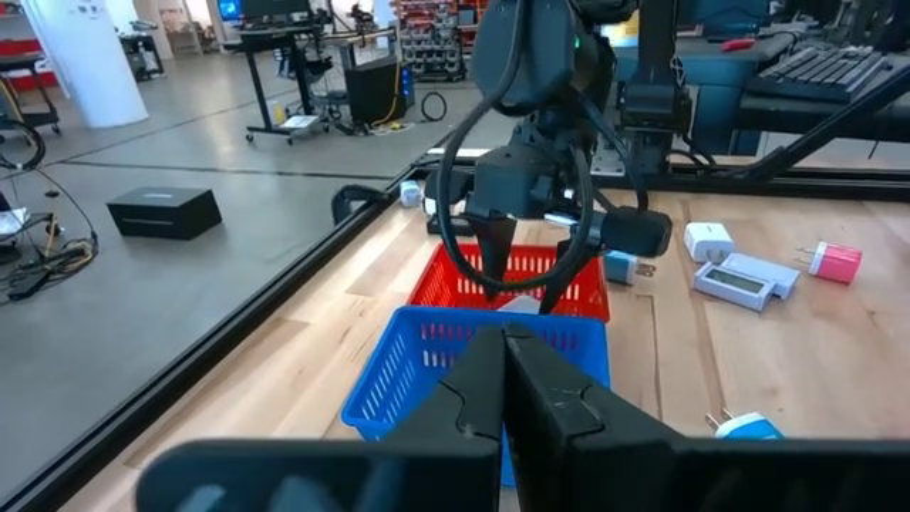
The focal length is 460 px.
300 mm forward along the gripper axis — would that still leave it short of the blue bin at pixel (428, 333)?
no
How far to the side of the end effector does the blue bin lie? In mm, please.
34 mm to the left
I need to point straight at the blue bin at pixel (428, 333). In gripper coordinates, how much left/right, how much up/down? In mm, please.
34 mm to the left, 119 mm down
